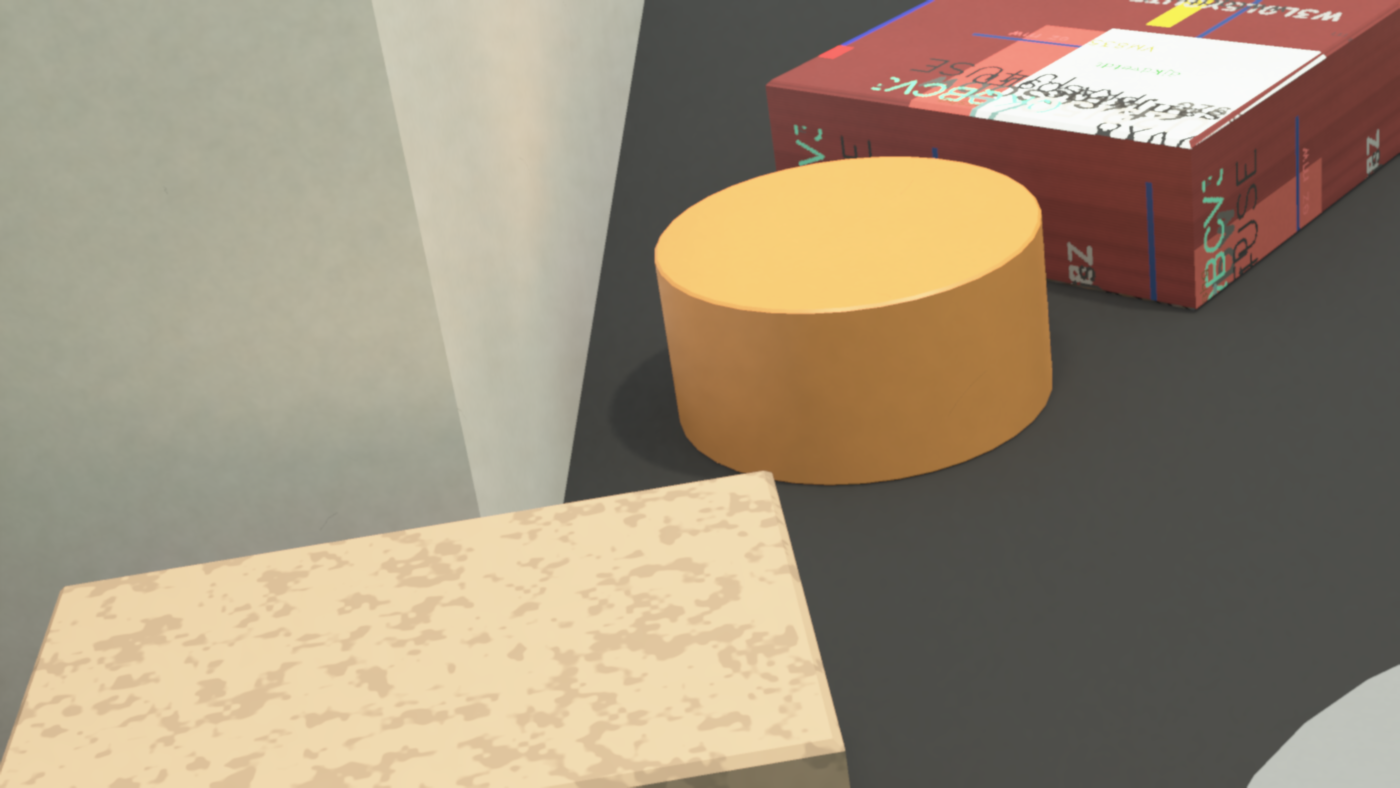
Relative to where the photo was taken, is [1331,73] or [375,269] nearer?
[375,269]

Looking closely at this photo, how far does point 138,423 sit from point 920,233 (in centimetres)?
11.2

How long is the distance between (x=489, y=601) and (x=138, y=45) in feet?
0.21

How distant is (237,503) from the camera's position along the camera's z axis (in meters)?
0.23

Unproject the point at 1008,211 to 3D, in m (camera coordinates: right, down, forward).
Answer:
(0.042, -0.025, 0.287)

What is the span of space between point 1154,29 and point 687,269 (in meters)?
0.11

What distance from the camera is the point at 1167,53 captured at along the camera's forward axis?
33.3cm

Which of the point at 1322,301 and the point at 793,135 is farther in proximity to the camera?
the point at 793,135

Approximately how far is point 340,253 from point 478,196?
0.120 feet

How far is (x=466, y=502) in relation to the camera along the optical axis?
0.737 ft

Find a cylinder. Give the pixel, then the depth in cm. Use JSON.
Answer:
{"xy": [857, 319], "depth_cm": 26.7}

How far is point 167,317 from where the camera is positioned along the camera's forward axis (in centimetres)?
21.6

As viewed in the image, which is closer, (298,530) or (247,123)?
(247,123)

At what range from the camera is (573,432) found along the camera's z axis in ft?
0.99

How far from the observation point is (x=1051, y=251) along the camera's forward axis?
0.32m

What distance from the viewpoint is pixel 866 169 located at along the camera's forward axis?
308mm

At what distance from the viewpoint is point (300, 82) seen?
0.20 m

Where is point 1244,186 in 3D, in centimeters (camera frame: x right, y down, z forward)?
(8.1, -3.1, 31.3)
